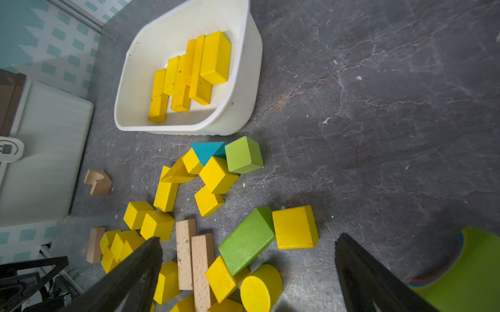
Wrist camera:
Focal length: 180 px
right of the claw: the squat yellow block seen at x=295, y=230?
Yep
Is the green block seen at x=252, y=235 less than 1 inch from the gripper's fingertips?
Nope
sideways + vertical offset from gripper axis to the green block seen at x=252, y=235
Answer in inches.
0.2 to the right; 2.1 down
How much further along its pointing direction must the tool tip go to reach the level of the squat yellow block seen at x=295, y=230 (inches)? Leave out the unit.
1.6
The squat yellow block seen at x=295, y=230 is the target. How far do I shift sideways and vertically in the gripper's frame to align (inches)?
1.6 to the right; 1.3 down
